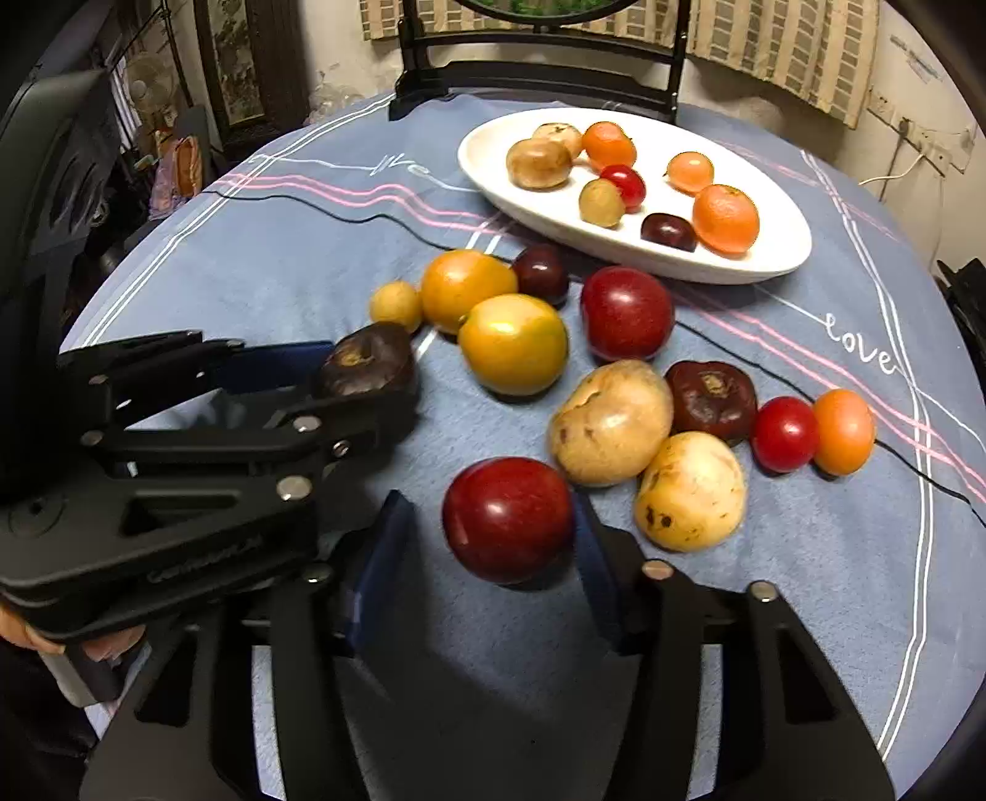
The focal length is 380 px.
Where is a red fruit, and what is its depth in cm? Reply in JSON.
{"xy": [505, 510], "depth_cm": 9.4}
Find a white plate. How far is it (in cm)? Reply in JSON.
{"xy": [782, 246], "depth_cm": 17.9}
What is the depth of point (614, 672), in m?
0.09
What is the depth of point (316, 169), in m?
0.29
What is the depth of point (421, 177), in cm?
24.6
